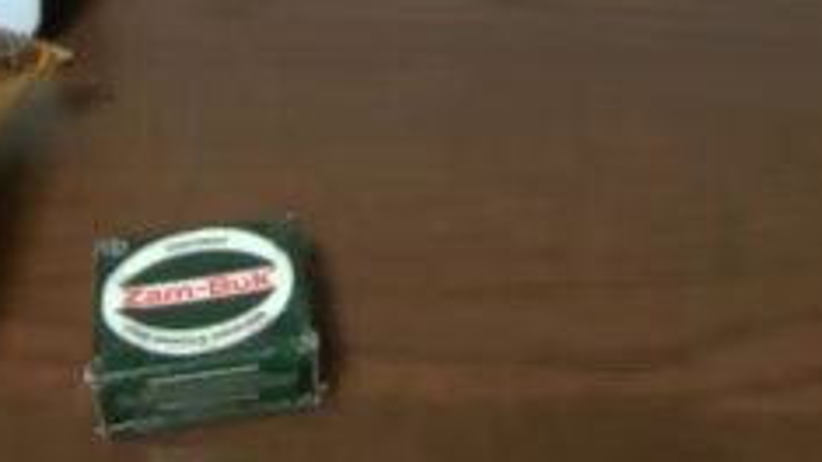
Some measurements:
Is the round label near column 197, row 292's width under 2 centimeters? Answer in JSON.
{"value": false}
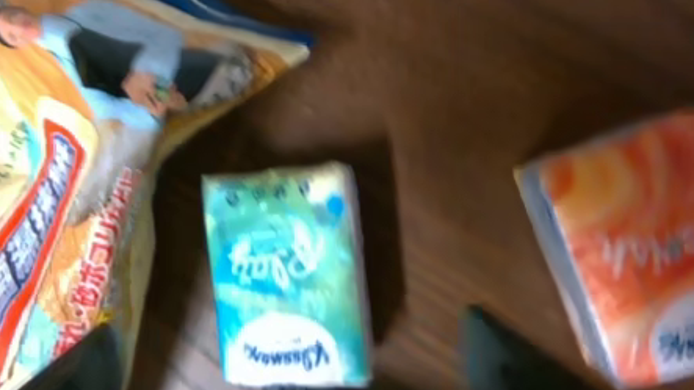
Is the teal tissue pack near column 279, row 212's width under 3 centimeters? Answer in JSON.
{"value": false}
